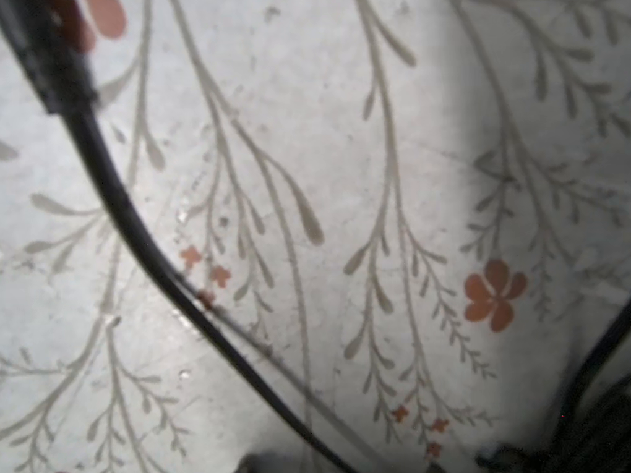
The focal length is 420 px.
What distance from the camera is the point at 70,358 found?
0.085 metres

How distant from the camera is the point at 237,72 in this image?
0.071 metres

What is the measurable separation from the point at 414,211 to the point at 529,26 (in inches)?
1.37

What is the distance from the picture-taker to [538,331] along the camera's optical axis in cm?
8.6

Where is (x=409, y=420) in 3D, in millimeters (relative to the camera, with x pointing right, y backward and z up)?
(21, -92, -39)

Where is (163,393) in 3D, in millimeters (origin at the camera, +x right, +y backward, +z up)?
(-31, -88, -31)

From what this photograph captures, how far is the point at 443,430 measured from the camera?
0.093 m

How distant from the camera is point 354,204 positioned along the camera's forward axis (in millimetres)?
78

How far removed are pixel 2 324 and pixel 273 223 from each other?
0.180 feet

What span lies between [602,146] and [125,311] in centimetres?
9.5

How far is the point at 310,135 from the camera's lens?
0.074 metres

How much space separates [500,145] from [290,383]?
6.1 centimetres

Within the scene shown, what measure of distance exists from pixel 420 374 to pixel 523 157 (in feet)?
0.152

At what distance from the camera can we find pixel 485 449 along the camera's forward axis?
9.5 cm

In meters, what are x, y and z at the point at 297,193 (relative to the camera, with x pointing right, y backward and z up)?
(-0.003, -0.077, 0.007)

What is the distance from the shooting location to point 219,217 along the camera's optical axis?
78 mm

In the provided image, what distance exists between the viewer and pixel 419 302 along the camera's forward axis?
0.274ft
